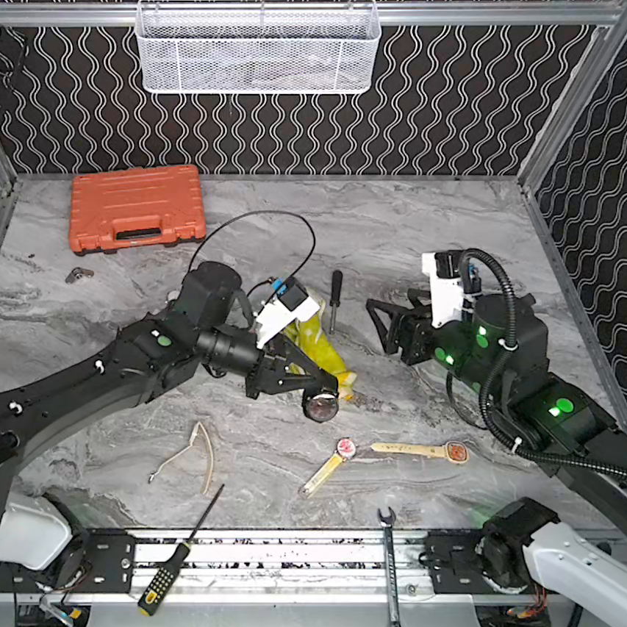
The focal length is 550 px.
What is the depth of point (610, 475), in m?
0.496
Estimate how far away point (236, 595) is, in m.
0.747
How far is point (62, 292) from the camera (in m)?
1.046
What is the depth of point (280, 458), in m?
0.858
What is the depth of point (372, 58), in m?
0.917
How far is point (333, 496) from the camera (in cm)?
82.3
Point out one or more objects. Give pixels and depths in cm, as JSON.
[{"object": "orange strap watch", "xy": [460, 454], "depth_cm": 84.5}, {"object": "black yellow screwdriver", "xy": [159, 587], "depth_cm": 72.2}, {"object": "yellow strap red dial watch", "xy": [345, 448], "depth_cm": 85.7}, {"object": "red plastic tool case", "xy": [162, 206], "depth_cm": 112.7}]
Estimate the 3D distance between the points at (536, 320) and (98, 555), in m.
0.646
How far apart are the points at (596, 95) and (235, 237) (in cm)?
74.8
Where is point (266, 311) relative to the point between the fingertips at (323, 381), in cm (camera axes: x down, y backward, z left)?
-9.6, 3.4, 7.7
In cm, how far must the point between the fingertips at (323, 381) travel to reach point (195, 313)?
20.7
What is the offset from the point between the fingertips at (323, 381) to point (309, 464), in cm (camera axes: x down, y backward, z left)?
16.4, -13.1, 0.2
